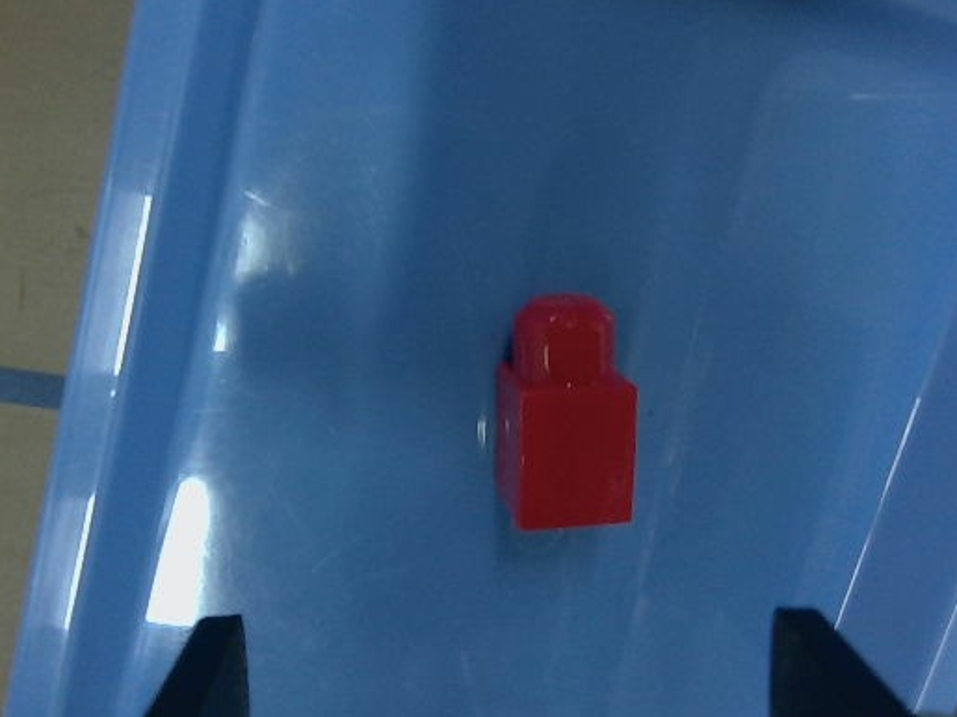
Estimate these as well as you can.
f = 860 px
[request] Measure the width of the red block located at (565, 404) from the image.
Options: 0.017 m | 0.033 m | 0.064 m | 0.009 m
[reply] 0.033 m
[request] Tell me the distance between the red block located at (565, 404) and the blue tray located at (718, 104).
Options: 0.037 m | 0.086 m | 0.024 m | 0.056 m
[reply] 0.086 m
[request] I'd like the real length of the red block located at (565, 404), please.
Options: 0.110 m | 0.057 m
[reply] 0.057 m
[request] How far is the red block located at (565, 404) from me, looking through this camera?
Options: 0.124 m | 0.045 m | 0.205 m | 0.075 m
[reply] 0.205 m
